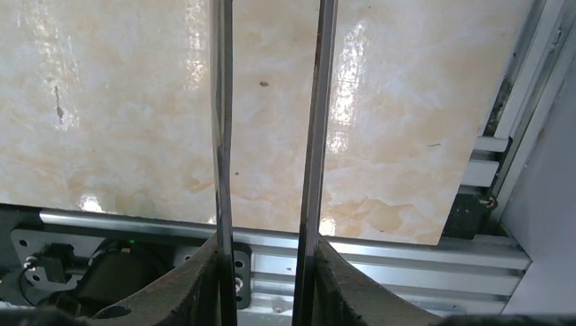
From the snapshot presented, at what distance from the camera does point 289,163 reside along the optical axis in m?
0.272

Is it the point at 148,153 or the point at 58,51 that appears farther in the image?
the point at 148,153

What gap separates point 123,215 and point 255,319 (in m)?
0.151

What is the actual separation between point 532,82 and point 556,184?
78 mm

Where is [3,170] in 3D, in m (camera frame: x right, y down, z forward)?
(-0.218, 0.005, 0.286)

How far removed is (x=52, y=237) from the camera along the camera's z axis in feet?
1.005

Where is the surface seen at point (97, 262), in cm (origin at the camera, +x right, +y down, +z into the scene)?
(-14.4, 7.5, 28.3)

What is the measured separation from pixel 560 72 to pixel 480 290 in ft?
0.582

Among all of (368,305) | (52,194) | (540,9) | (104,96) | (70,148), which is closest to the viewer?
(368,305)

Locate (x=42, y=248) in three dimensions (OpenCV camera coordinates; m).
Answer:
(-0.208, 0.072, 0.314)

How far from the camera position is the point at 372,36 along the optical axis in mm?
229

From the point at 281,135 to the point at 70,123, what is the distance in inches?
5.79

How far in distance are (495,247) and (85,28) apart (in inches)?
13.26

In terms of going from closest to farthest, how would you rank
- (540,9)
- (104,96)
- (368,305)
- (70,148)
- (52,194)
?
(368,305)
(540,9)
(104,96)
(70,148)
(52,194)

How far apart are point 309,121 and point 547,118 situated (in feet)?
0.617

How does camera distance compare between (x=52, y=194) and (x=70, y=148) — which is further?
(x=52, y=194)

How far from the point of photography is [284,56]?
0.237 metres

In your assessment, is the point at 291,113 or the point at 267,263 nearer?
the point at 291,113

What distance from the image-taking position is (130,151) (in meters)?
0.273

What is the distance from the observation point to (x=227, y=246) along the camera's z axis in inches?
4.76

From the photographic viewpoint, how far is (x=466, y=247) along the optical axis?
0.307 metres

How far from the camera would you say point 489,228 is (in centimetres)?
33.9

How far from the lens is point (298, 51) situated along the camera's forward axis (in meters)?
0.235
